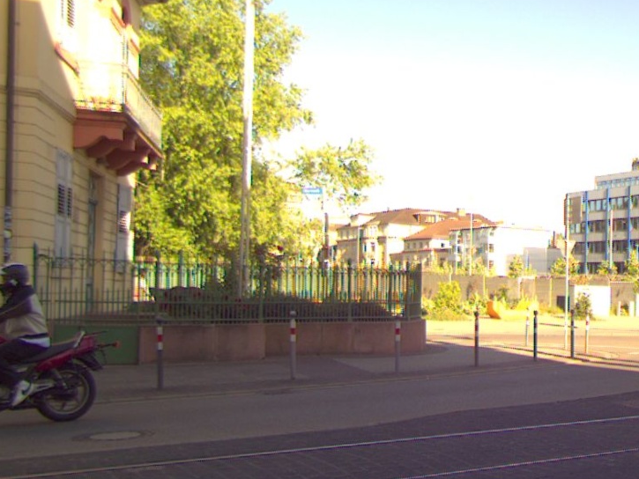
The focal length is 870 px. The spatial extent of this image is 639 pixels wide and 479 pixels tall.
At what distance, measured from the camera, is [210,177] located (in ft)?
193

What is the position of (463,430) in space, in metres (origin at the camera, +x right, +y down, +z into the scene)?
(1.34, 1.73, 8.05)

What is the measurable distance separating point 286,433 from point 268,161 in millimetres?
53929

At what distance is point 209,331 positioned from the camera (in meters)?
16.3

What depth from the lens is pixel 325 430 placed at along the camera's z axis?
8294 millimetres

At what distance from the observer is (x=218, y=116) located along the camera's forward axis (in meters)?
54.2

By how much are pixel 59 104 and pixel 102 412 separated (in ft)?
26.9

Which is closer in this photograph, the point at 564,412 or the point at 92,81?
the point at 564,412

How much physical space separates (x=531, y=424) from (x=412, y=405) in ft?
7.10

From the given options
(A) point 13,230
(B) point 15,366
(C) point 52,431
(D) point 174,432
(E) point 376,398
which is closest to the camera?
(D) point 174,432

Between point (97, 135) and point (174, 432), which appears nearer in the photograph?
point (174, 432)

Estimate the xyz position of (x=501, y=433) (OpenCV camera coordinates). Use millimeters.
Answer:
(1669, 1731, 7850)

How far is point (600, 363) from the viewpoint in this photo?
1503cm

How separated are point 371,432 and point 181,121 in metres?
48.0

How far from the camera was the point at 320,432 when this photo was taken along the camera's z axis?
820 centimetres

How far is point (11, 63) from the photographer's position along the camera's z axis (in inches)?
608

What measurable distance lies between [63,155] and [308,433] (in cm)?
1087

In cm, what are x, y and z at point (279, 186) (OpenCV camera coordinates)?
(-238, -342, 6057)

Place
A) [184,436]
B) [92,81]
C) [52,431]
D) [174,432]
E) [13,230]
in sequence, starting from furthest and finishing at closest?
[92,81], [13,230], [52,431], [174,432], [184,436]

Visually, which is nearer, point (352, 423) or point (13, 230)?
point (352, 423)

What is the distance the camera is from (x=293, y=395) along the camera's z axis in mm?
11457

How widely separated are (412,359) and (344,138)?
46.0m

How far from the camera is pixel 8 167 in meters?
15.4
